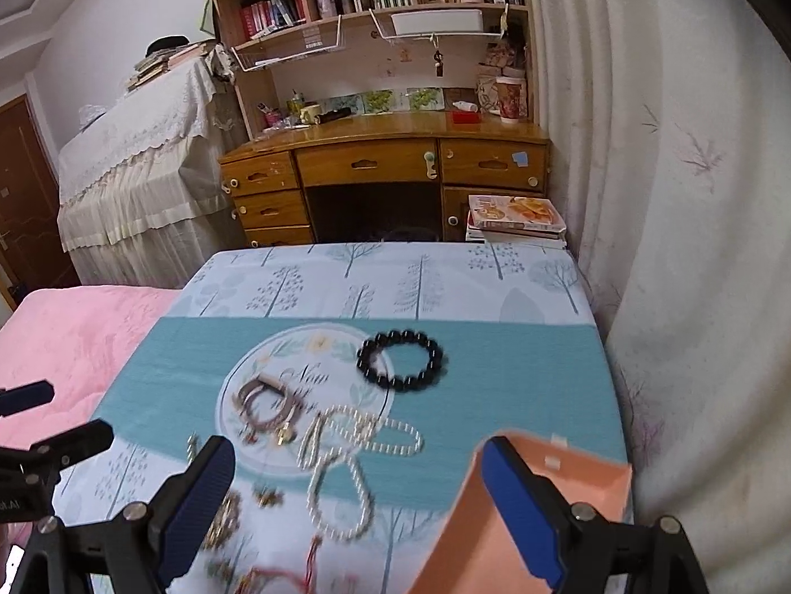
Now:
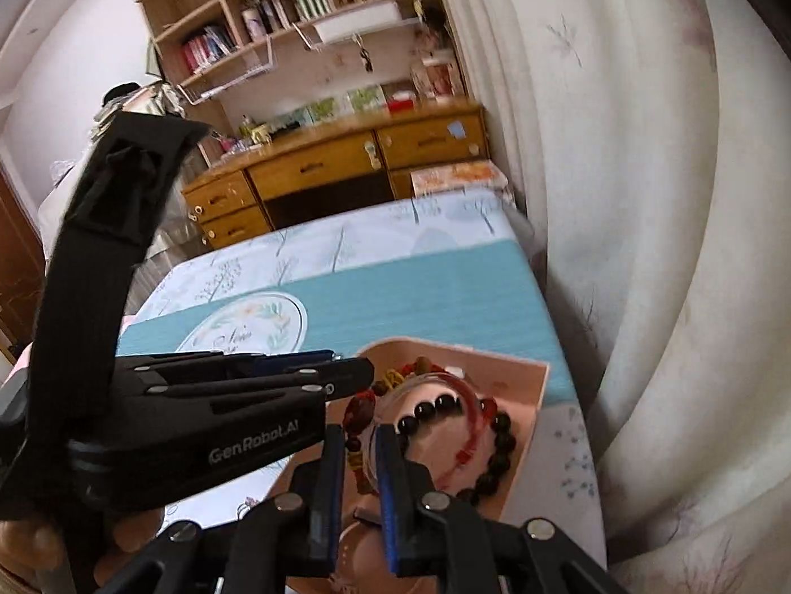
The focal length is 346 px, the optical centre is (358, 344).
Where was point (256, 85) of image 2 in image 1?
[312, 62]
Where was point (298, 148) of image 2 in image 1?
[354, 141]
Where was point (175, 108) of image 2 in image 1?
[225, 71]
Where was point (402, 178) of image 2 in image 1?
[455, 193]
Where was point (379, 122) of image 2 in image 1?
[440, 130]
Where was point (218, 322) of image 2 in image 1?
[283, 350]
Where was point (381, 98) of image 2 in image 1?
[440, 102]
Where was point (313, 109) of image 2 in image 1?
[367, 99]
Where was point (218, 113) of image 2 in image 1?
[266, 83]
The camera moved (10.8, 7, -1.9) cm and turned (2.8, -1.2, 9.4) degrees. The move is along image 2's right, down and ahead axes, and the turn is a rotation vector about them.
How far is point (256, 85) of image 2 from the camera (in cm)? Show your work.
Match in image 1: (312, 62)
Lens distortion: too large to triangulate
Estimated depth ≈ 126.8 cm
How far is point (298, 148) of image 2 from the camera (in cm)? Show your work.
Match in image 1: (354, 141)
Lens distortion: too large to triangulate
Estimated depth ≈ 102.9 cm
